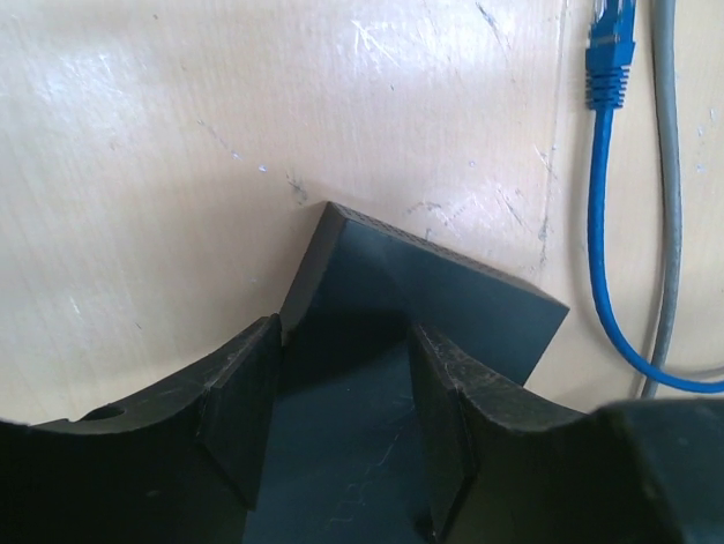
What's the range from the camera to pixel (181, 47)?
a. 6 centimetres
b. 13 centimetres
b.
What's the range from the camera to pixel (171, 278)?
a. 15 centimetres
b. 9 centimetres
a.
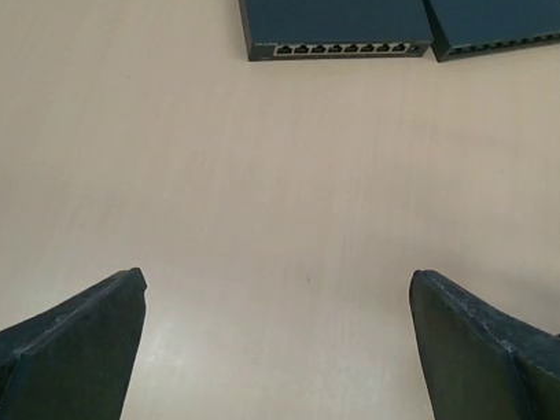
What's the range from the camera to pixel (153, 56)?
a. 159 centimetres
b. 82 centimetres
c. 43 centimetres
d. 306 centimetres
c.
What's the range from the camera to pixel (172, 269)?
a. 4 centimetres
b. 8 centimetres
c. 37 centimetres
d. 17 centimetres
c.
